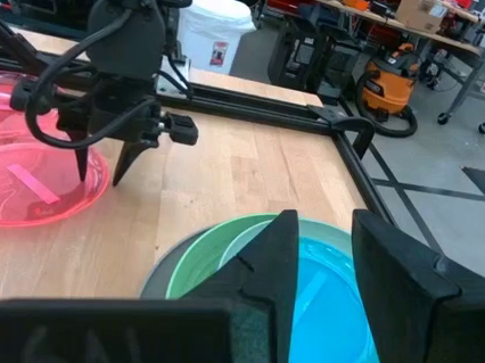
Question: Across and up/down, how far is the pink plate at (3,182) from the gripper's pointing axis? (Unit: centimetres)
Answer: Left 30.4 cm, down 9.9 cm.

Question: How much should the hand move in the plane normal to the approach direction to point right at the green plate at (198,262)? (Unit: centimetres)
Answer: Left 9.1 cm, down 15.0 cm.

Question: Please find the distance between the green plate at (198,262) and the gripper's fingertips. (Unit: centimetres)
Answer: ~25.7 cm.

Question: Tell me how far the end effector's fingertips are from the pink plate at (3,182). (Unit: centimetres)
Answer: ~40.6 cm.

